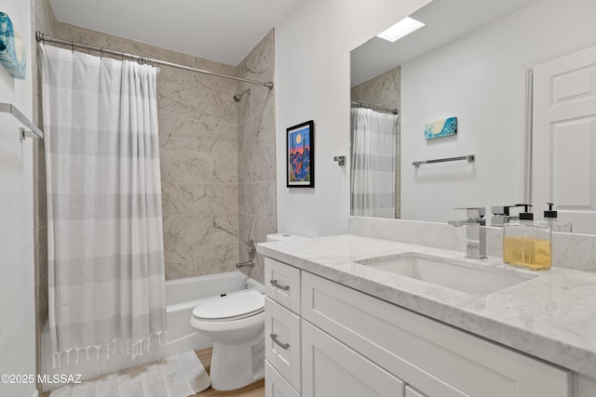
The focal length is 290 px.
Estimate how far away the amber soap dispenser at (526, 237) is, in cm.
84.9
